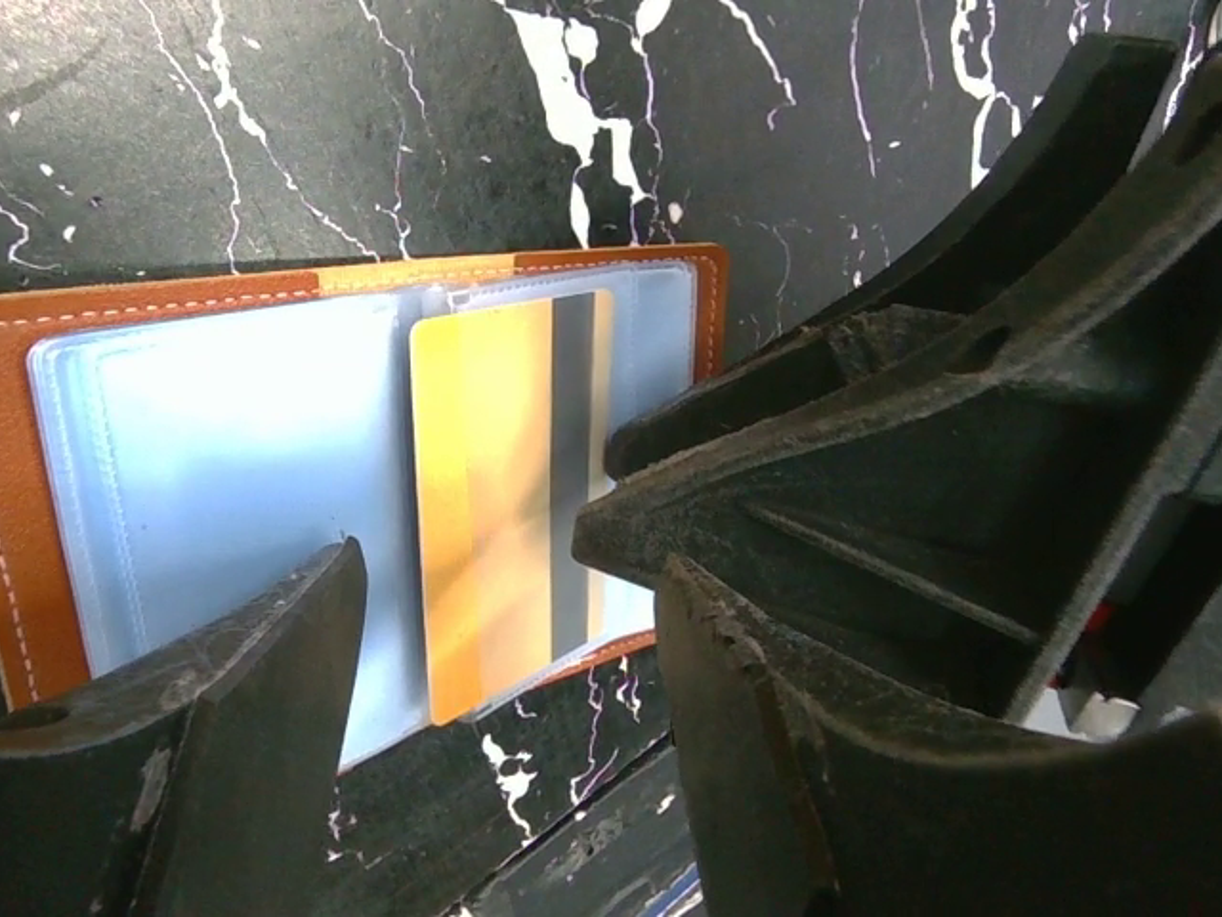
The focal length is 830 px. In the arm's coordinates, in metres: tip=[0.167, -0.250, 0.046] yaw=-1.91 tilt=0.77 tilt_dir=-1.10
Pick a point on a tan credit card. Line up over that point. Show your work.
Tan credit card: pixel (510, 362)
Where the gripper would land: (442, 522)
Gap right in the picture ≈ 0.018 m
Gap up in the picture ≈ 0.031 m
Picture right, in the arm's axes = (cos(yaw), sin(yaw)) = (cos(-1.91), sin(-1.91)) = (-0.333, -0.943)
Picture up, in the arm's axes = (-sin(yaw), cos(yaw)) = (0.943, -0.333)
Move = gap right * picture right + gap up * picture up = 0.018 * (-0.333, -0.943) + 0.031 * (0.943, -0.333) = (0.023, -0.027) m
Target = tip + move = (0.167, -0.250) + (0.023, -0.027) = (0.190, -0.277) m
Distance to move = sqrt(0.023^2 + (-0.027)^2) = 0.035 m
Lined up before the move (within 0.02 m)? 0.035 >= 0.02, so no
